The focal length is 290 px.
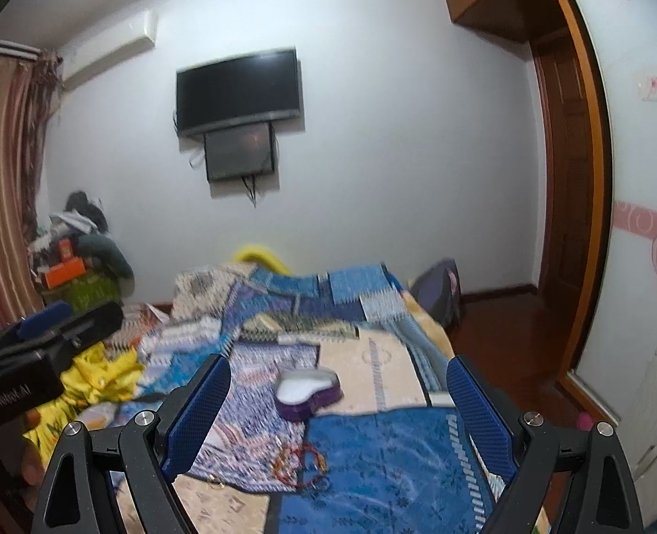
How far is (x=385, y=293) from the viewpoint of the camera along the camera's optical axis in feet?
2.920

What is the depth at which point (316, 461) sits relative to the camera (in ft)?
0.904

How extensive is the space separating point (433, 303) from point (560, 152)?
4.609ft

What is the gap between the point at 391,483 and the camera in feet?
0.753

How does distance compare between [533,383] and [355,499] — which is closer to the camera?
[355,499]

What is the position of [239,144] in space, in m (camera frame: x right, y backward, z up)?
(-0.489, -1.425, 0.677)

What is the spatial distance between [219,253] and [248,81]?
1035 millimetres

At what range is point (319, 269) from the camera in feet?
5.700

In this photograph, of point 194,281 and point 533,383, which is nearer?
point 194,281

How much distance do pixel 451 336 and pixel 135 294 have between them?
2.084 metres

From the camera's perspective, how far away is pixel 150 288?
1.684 meters

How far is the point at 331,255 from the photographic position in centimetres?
171.9

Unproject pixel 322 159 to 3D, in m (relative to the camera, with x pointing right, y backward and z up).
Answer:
(-0.038, -1.554, 0.610)

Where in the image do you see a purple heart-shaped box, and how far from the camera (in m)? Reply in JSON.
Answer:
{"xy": [306, 393], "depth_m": 0.386}

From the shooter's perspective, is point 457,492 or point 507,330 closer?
point 457,492

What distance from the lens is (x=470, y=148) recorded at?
5.162ft

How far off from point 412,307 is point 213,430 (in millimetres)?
666

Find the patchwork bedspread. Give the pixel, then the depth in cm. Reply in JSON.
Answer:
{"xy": [382, 462], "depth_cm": 25.9}

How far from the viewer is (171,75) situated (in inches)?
51.47
